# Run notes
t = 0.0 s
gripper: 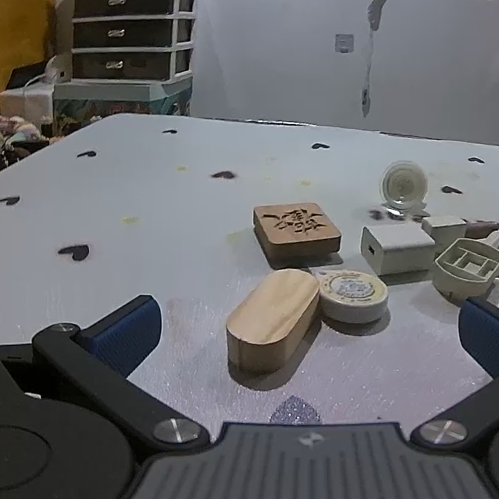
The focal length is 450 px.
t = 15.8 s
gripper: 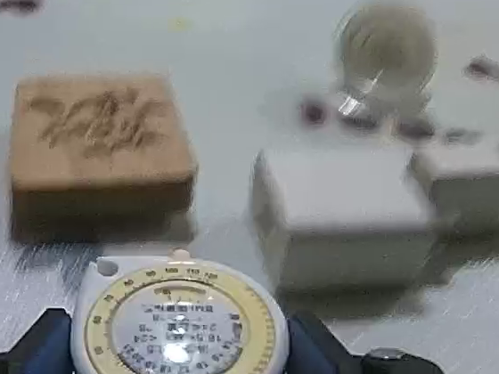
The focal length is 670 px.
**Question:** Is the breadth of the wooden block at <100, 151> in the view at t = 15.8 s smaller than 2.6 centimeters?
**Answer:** No.

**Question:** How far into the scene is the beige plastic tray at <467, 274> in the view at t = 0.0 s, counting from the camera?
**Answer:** 34.7 centimeters.

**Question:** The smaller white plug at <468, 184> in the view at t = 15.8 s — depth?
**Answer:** 22.3 centimeters.

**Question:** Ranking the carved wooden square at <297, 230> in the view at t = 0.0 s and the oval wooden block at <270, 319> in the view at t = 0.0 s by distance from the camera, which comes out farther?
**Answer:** The carved wooden square.

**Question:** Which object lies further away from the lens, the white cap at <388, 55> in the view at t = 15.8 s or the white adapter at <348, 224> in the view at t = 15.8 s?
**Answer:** The white cap.

